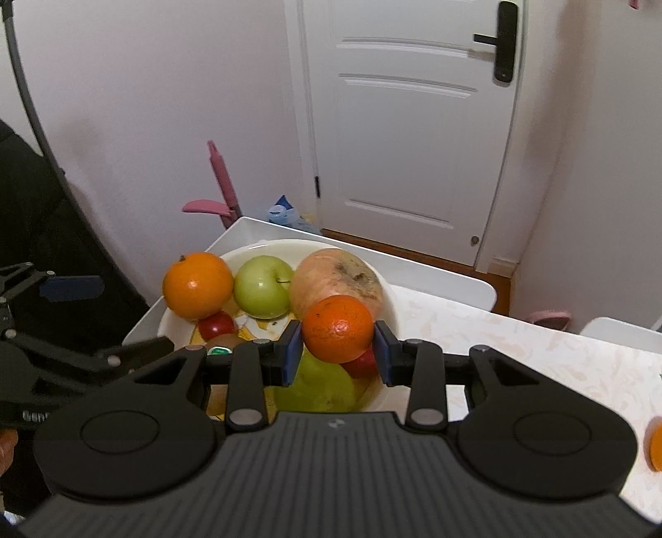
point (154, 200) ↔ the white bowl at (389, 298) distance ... 28 in
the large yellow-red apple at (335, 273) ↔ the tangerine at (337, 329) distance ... 4 in
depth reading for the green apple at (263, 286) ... 9 in
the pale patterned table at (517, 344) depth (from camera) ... 9 in
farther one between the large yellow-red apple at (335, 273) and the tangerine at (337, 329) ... The large yellow-red apple
